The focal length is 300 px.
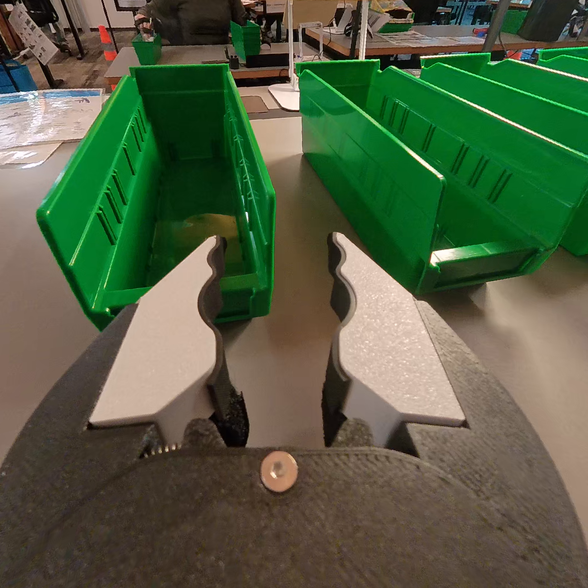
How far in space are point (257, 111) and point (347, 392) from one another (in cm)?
55.2

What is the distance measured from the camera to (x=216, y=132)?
1.152ft

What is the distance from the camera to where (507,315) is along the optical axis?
0.234 m

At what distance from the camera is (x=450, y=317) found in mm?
230

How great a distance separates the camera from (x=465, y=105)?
0.243 metres

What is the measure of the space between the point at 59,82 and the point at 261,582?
492.3 cm

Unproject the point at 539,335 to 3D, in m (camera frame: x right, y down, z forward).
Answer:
(0.170, 0.026, 0.224)

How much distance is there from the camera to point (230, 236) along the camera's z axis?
0.269 meters

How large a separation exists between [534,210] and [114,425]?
263 mm

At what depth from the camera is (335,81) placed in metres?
0.347

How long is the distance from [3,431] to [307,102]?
37.9 cm

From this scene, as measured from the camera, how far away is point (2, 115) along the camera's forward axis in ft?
1.437

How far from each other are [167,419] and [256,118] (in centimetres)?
52.2

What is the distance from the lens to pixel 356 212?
274 mm

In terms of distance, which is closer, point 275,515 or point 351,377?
point 275,515

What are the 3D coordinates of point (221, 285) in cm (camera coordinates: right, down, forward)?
(-4.3, -0.6, 17.1)

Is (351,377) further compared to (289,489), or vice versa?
(351,377)

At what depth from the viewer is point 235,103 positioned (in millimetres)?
246

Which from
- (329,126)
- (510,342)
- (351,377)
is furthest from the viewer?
(329,126)

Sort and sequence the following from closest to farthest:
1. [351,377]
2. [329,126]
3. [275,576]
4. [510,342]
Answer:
[275,576]
[351,377]
[510,342]
[329,126]

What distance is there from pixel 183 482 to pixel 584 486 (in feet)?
0.679

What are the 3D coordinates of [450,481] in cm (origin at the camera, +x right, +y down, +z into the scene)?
(2.5, 3.0, 5.4)
